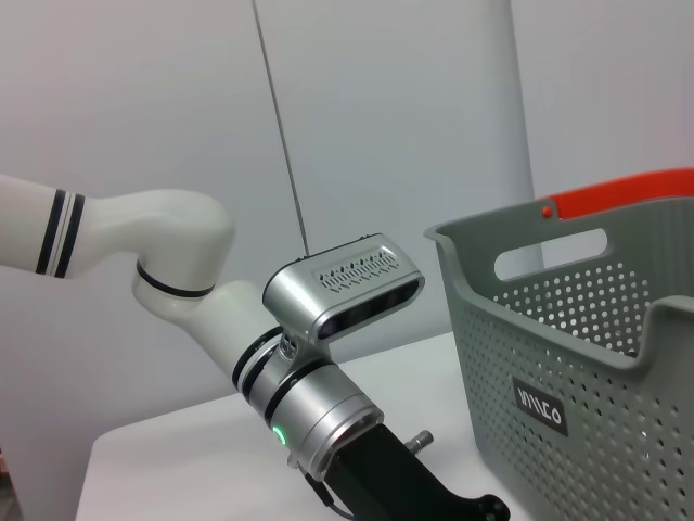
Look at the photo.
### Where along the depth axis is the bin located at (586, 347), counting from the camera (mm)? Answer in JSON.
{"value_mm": 335}

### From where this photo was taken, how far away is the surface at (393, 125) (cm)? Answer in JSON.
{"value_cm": 83}

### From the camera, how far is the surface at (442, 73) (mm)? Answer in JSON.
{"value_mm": 831}

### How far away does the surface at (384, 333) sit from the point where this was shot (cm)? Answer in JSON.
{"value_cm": 88}

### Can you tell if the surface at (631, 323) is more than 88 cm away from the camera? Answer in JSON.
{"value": false}

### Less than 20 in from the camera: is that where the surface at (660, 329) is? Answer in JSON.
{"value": true}

